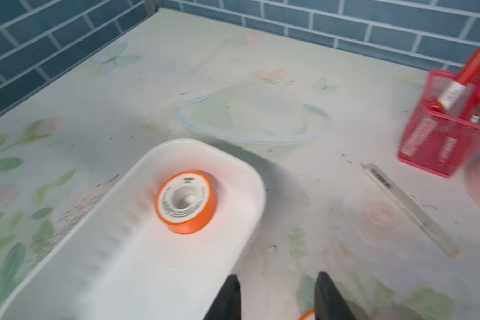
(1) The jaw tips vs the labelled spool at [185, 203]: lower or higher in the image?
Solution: Lower
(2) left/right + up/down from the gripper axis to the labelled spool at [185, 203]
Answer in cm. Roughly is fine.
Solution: Left 11 centimetres and down 11 centimetres
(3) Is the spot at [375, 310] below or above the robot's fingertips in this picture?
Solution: Below
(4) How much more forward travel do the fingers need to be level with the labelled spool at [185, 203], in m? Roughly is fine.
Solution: Approximately 0.18 metres
